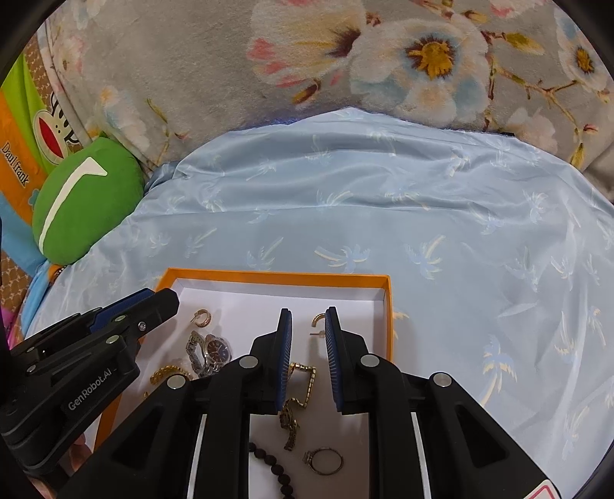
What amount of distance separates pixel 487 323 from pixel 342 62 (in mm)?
351

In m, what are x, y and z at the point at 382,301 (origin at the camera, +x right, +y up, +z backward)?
(0.057, -0.034, -0.175)

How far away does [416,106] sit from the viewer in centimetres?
27.4

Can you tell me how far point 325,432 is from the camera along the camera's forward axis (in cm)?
12.1

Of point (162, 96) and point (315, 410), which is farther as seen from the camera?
point (162, 96)

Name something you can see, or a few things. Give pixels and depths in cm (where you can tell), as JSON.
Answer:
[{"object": "gold chain", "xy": [302, 404]}, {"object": "green cushion", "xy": [83, 200]}, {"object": "watch", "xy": [209, 351], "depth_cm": 16.2}, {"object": "orange-rimmed white box", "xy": [276, 275], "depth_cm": 18.2}, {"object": "ring", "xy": [324, 461]}]

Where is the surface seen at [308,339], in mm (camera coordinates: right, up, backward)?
(0, -61, -170)

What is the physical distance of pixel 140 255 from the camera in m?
0.288

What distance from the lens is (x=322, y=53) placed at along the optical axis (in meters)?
0.236

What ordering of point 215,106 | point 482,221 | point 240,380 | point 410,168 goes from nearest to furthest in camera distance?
point 240,380
point 482,221
point 410,168
point 215,106

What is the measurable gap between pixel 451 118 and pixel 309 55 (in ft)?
0.767

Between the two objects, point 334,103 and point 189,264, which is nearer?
point 189,264

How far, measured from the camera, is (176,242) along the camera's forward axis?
0.288m

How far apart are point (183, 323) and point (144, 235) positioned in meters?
0.212

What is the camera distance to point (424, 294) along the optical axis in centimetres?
17.5

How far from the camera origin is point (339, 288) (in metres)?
0.177

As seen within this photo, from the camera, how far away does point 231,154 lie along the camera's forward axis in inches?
12.98
